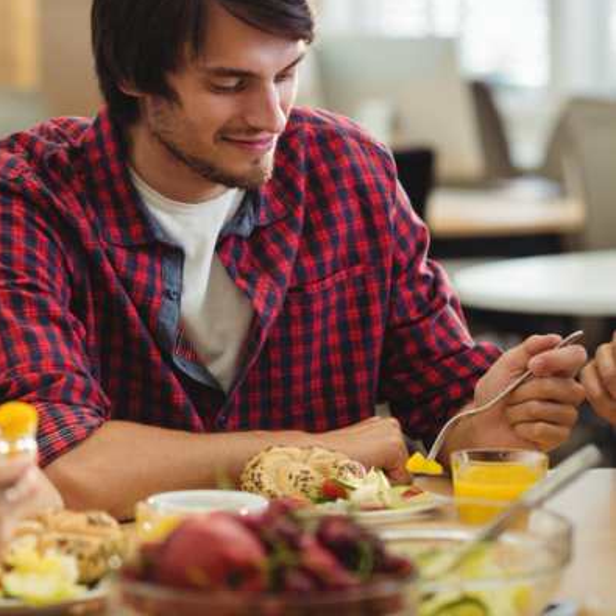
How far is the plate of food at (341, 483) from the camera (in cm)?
205.6
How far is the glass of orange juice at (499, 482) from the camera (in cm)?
204.0
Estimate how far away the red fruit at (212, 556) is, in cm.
154.0
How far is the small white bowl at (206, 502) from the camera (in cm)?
192.6
